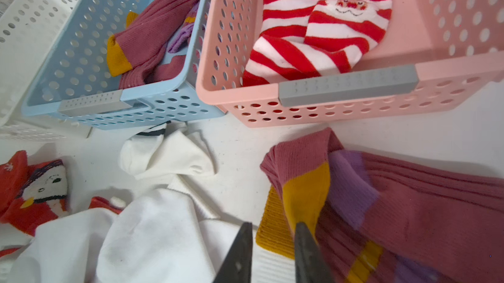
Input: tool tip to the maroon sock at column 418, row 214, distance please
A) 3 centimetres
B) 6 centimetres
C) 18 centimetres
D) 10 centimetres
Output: D
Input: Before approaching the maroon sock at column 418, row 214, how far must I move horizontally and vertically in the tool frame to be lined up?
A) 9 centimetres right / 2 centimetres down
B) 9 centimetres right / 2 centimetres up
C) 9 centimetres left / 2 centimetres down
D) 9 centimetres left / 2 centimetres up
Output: A
